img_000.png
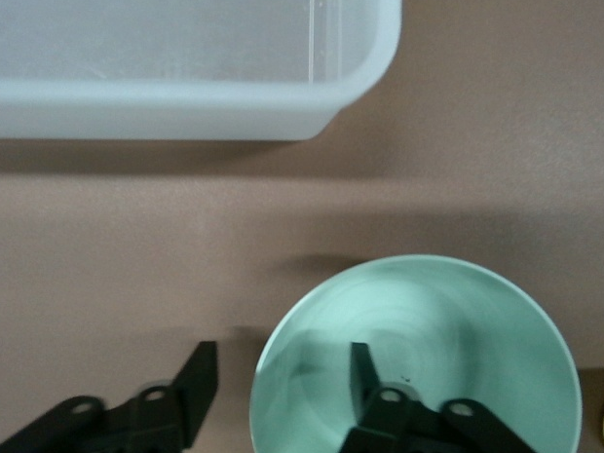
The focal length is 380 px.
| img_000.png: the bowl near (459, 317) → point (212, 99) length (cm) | 14.5 |
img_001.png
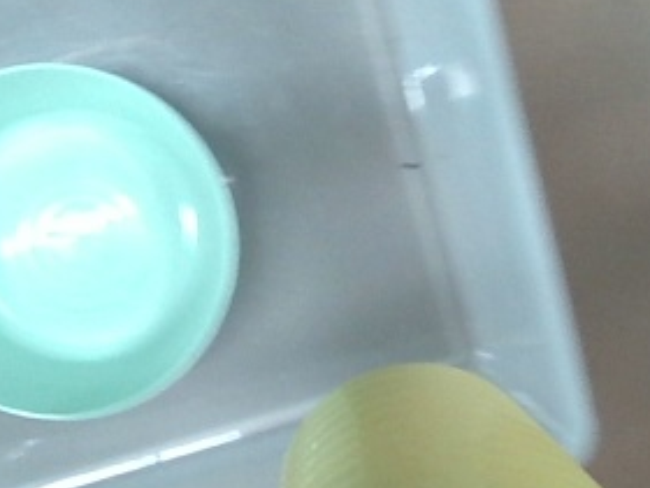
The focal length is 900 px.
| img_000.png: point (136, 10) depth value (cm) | 16.7 |
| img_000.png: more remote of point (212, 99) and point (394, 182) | point (394, 182) |
